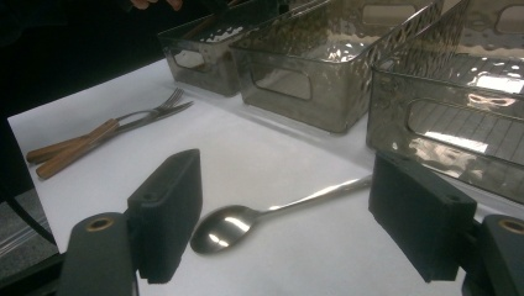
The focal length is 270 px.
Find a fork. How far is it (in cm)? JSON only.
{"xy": [62, 152], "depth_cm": 30.1}
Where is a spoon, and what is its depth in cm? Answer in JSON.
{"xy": [223, 228], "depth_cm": 20.1}
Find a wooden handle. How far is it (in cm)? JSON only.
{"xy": [48, 169], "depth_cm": 28.7}
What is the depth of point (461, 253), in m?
0.069
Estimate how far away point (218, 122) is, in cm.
32.8
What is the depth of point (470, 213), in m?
0.067
